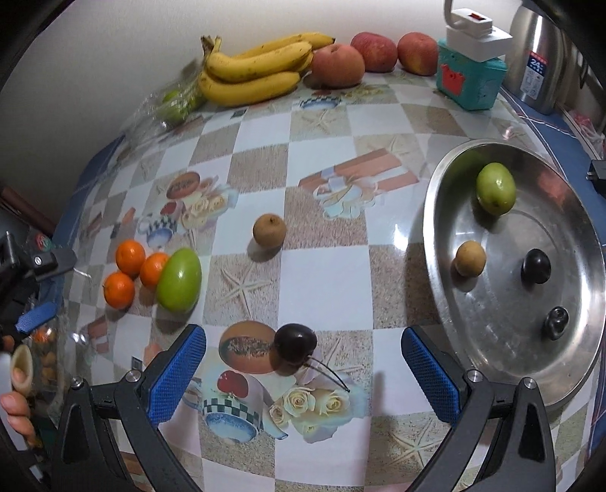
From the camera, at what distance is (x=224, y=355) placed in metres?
0.160

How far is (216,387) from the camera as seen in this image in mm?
150

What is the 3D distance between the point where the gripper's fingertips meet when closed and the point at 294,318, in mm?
31

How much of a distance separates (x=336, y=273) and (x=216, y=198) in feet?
0.461

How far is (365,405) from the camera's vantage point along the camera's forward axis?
12.7 centimetres

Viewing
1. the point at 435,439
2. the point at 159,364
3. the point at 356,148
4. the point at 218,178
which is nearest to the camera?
the point at 159,364

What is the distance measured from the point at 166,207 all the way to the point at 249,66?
216 mm

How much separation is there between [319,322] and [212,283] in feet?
0.311

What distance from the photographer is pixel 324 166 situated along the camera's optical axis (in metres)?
0.199

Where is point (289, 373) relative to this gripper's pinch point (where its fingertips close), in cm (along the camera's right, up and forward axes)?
(-1.0, -4.1, 1.7)

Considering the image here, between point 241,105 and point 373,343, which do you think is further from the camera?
point 241,105

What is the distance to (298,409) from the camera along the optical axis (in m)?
0.135

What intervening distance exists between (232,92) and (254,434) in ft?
1.281

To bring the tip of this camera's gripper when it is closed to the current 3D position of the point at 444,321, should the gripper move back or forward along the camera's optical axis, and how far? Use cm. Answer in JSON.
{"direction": "back", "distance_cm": 2.3}

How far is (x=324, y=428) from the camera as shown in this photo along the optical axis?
0.413 ft

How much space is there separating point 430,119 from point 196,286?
0.290 meters

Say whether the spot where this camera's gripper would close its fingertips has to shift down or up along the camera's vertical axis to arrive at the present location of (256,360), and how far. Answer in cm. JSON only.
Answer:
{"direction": "down", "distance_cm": 3.6}

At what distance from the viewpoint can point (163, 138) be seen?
12.05 inches

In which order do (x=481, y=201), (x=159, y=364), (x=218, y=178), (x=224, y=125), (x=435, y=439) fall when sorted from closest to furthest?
(x=159, y=364)
(x=435, y=439)
(x=481, y=201)
(x=218, y=178)
(x=224, y=125)

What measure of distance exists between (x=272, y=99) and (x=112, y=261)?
311 mm

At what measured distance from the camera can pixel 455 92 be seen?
18.8cm

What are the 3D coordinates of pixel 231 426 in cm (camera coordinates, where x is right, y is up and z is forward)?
(-5.3, -12.6, 13.7)

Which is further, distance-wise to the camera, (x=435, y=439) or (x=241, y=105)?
(x=241, y=105)

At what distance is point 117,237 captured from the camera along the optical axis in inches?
9.62

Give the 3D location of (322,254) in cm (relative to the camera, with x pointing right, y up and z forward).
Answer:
(1.6, 0.5, 17.1)

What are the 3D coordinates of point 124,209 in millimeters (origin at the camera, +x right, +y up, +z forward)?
(-262, 75, 263)
